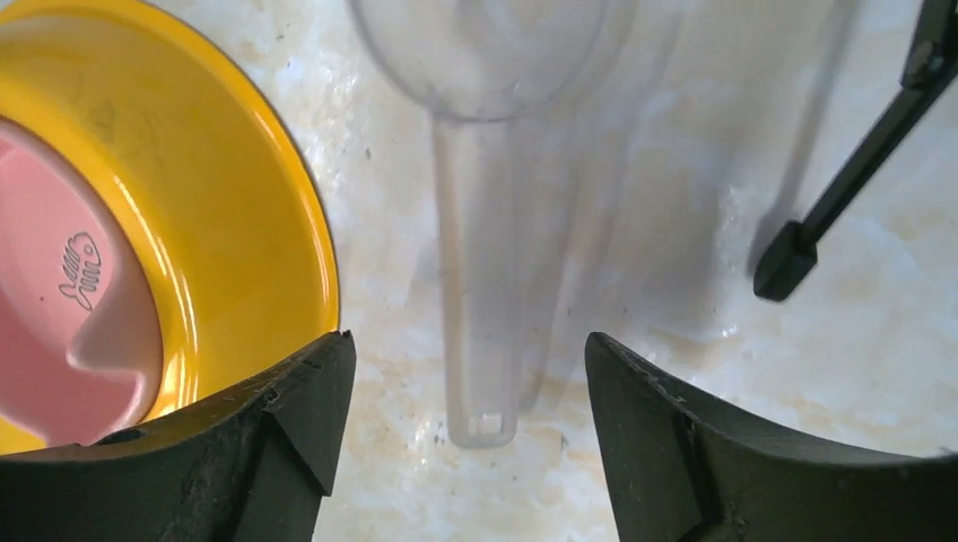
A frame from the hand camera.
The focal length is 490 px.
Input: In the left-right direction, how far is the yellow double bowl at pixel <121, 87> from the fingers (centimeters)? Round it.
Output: 11 left
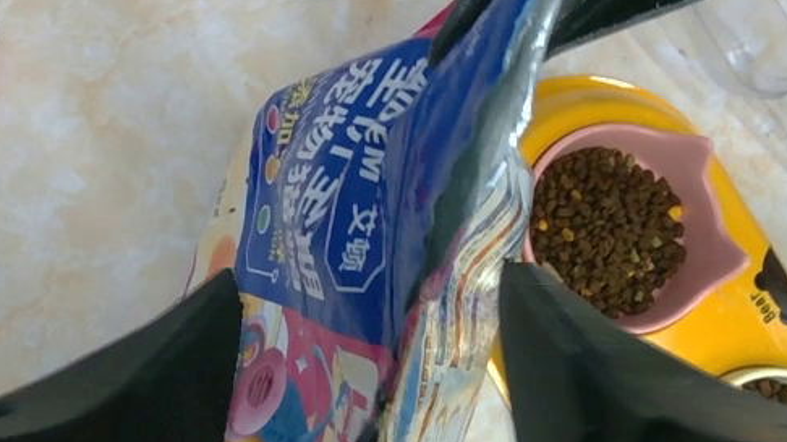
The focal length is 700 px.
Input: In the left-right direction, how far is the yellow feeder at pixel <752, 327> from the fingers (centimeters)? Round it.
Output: 23 right
